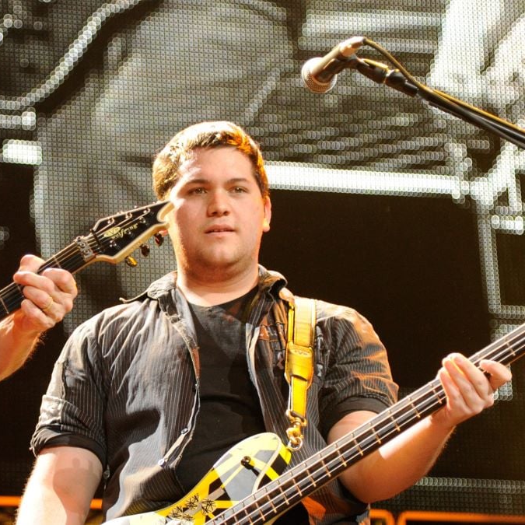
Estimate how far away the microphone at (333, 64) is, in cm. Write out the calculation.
Opposite edges: (300, 78), (363, 43)
Actual size across the view ~ 18.4 cm
Apparent size = sqrt((363 - 300)**2 + (78 - 43)**2) = 72 px
Focal length ~ 1890 px
Distance from the camera = focal length * actual size / apparent size = 1890 * 18.4 / 72 = 483.0 cm
